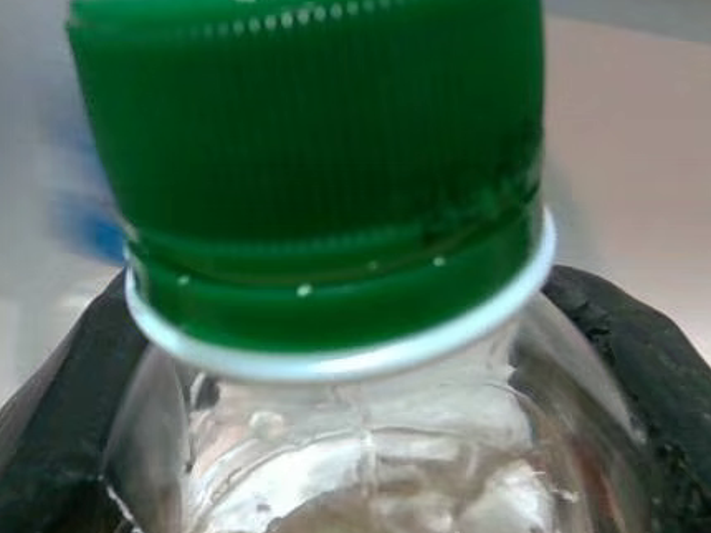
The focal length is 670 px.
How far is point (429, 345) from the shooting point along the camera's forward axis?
0.066m

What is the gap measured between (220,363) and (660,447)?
0.137 feet

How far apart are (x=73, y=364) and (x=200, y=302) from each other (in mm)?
15

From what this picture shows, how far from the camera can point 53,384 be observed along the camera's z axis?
0.211 ft

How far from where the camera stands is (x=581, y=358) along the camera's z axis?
0.235ft

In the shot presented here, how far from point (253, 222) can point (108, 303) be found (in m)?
0.025

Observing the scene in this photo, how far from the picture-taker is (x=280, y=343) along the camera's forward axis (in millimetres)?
62

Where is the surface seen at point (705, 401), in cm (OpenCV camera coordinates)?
(3.3, 1.3, 6.7)

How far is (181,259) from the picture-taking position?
0.061m

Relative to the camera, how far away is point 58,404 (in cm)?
6.3

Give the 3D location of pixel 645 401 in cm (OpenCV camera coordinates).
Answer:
(2.8, 1.3, 6.7)

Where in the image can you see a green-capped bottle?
[314, 161]

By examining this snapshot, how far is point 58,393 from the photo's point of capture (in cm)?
6.4

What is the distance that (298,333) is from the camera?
6.2 centimetres
